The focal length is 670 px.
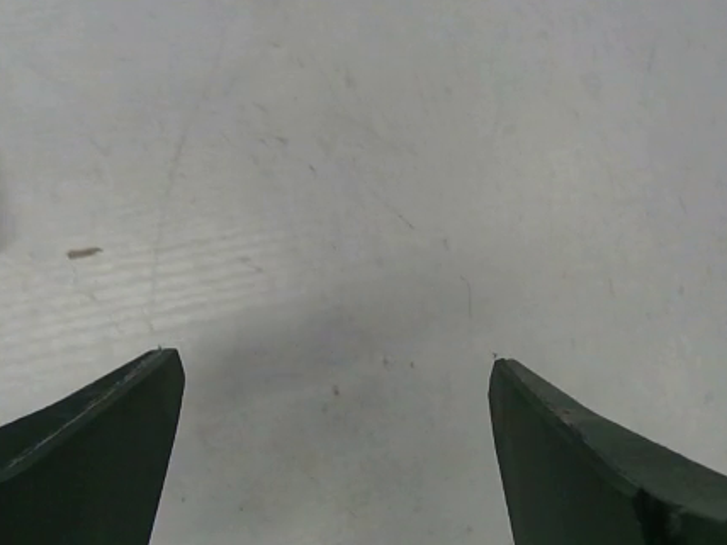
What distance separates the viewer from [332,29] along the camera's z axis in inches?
11.13

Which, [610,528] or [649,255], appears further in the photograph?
[649,255]

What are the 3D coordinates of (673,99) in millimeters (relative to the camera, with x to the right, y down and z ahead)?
(144, -81, 314)

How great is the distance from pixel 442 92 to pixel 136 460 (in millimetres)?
217

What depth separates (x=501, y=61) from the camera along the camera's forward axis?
11.71 inches

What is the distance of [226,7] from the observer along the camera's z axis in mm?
274

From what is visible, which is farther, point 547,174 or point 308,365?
point 547,174

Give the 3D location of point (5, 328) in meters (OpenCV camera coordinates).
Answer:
(-0.135, 0.021, 0.248)

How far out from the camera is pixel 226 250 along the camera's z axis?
26.7 centimetres

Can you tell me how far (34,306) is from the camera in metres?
0.25

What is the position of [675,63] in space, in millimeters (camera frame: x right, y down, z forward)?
(146, -98, 315)

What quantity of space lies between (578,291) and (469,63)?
4.36 inches

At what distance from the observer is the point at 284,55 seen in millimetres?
278

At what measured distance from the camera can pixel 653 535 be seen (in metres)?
0.07

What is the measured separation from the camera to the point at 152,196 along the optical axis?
26.3cm

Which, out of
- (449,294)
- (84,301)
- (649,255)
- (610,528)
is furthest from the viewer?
(649,255)

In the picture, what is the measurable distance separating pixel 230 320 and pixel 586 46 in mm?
201

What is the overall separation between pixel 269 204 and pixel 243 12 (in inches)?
3.14

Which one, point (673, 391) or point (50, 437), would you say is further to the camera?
point (673, 391)

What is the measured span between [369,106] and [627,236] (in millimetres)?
130

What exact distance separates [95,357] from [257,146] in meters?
0.10

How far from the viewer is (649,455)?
88 mm

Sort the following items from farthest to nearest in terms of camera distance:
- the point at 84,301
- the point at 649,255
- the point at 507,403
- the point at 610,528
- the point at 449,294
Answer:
the point at 649,255 → the point at 449,294 → the point at 84,301 → the point at 507,403 → the point at 610,528
